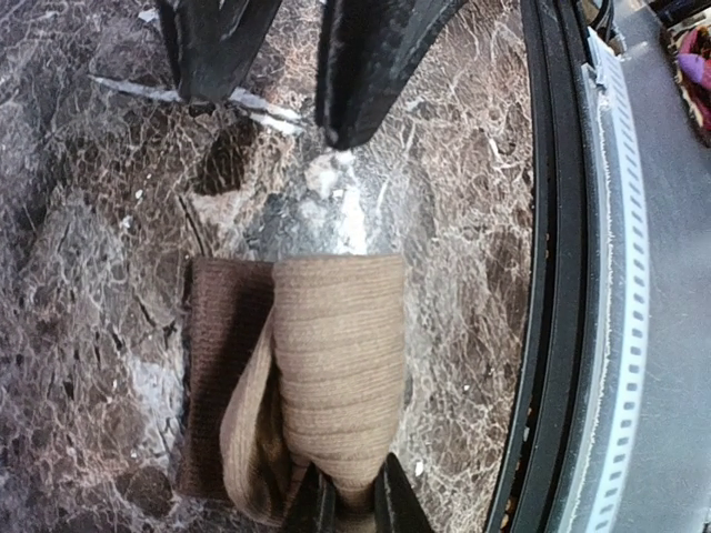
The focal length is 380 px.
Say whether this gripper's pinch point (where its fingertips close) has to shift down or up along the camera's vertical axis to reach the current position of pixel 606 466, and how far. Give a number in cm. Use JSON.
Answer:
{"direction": "down", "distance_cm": 5.9}

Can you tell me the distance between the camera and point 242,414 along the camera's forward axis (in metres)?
0.08

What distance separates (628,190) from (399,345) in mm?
214

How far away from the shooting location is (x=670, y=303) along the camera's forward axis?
210 millimetres

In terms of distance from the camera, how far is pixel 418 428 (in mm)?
121

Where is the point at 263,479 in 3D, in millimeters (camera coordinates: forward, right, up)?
(84, -20, -53)

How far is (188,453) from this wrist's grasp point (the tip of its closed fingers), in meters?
0.05

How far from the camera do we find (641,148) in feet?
0.73

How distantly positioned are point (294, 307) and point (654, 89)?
17.20 inches

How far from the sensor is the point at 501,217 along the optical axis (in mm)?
148

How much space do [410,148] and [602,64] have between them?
226mm

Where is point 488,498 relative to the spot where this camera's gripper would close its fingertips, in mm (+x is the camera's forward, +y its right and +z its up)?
(39, 56, -42)

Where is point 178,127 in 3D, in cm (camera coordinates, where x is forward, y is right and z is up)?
(10.3, -5.1, 4.3)

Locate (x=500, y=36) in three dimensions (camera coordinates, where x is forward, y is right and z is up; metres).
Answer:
(0.173, 0.086, 0.129)

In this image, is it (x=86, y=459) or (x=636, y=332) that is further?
(x=636, y=332)

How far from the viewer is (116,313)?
0.295 ft

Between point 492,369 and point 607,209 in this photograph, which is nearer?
point 492,369

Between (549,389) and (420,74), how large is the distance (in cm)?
14.7

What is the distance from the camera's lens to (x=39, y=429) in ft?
0.25

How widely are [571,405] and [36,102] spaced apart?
0.25m

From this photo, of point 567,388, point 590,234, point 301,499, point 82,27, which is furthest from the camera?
point 590,234

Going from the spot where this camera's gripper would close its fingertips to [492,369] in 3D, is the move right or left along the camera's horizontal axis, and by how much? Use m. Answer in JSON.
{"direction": "right", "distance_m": 0.054}

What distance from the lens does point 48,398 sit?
78 millimetres

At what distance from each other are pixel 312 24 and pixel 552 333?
0.540ft

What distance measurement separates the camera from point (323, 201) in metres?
0.12

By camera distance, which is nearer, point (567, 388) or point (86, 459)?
point (86, 459)

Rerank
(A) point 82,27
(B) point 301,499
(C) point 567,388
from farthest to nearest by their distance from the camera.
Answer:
(C) point 567,388
(A) point 82,27
(B) point 301,499
